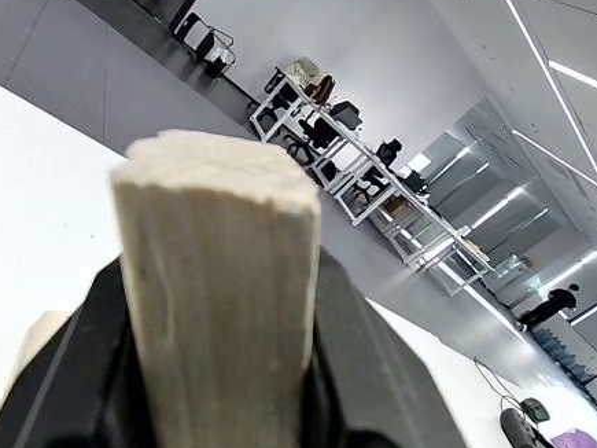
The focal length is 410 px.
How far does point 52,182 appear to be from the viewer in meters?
0.345

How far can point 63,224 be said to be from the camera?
0.319 m

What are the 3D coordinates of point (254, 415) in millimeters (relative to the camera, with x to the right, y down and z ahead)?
(-7, 30, 63)

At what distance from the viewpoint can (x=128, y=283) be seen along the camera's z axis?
56 millimetres

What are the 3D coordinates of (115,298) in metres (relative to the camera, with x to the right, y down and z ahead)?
(-0.029, 0.012, 0.063)

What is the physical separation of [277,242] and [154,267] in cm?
1.7

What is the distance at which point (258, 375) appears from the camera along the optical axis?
0.199 feet

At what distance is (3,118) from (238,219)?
40.7 centimetres

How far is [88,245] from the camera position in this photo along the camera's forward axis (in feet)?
1.059

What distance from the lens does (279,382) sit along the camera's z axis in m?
0.061

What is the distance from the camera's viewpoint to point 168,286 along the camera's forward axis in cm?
5.5

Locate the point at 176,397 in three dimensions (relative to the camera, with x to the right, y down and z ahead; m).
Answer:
(-0.019, 0.027, 0.061)

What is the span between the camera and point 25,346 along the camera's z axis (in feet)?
0.717

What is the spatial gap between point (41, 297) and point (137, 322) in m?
0.249

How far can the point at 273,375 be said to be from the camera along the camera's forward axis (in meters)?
0.061
